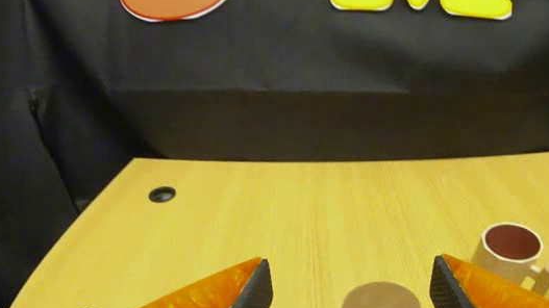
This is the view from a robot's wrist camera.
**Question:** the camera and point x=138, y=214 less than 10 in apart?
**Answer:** No.

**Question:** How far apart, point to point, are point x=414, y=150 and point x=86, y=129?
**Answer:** 27.8 in.

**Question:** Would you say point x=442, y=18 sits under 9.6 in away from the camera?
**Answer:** No.

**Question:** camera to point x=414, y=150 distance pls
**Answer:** 24.2 in.

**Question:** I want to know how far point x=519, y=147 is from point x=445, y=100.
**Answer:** 9.2 in.

